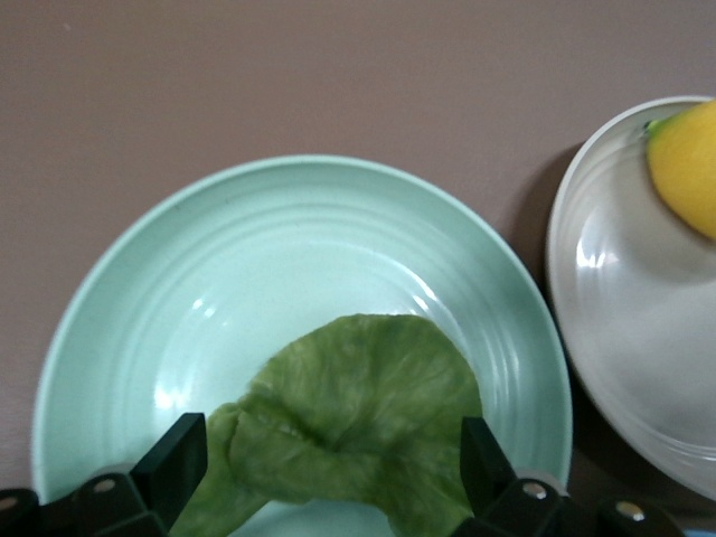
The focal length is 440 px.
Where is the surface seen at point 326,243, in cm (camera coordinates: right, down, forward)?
(-1.6, -1.4, 19.7)

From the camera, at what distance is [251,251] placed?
19.0 cm

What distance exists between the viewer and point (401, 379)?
18.2cm

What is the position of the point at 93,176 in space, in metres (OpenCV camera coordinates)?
(-0.121, -0.044, 0.195)

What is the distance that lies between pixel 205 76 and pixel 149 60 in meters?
0.028

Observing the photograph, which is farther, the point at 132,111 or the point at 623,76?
the point at 623,76

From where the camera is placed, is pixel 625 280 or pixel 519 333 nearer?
pixel 519 333

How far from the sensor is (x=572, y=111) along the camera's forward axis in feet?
0.797

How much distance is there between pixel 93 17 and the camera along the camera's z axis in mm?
211

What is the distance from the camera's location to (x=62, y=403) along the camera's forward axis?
0.153 m

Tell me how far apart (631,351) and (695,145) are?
101 millimetres

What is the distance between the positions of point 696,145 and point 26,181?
30.4cm

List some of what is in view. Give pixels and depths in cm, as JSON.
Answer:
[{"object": "lettuce", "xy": [358, 415], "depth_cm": 17.6}]

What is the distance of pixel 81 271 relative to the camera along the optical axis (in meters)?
0.185

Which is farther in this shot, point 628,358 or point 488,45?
point 488,45

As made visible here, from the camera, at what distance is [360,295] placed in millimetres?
195

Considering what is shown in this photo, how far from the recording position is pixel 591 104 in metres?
0.246

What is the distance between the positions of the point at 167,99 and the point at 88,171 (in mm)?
50
